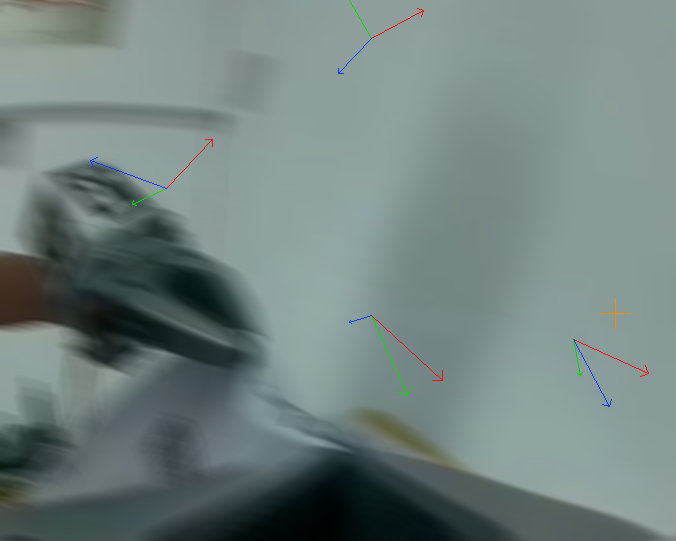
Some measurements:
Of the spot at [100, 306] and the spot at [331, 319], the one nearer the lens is the spot at [100, 306].
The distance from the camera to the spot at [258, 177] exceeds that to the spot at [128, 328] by 0.797 metres.
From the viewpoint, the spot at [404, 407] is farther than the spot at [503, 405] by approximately 0.145 metres.
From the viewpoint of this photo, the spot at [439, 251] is 0.474 metres away.
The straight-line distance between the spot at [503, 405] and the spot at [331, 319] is 0.409 metres.
